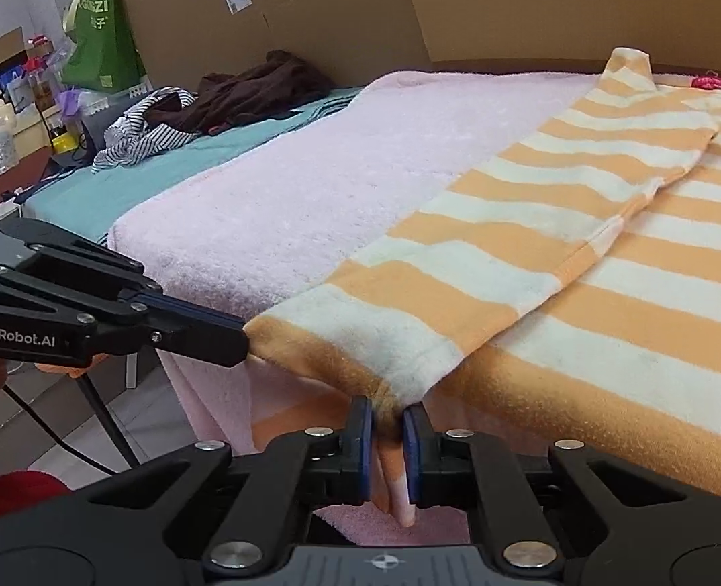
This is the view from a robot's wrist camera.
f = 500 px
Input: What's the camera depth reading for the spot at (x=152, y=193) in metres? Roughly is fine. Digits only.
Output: 0.55
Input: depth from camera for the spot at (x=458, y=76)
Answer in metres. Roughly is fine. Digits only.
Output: 0.57
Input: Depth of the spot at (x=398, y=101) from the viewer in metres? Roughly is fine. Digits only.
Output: 0.55
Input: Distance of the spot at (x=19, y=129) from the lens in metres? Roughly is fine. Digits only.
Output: 1.23
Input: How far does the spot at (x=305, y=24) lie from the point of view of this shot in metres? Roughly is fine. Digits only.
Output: 0.72
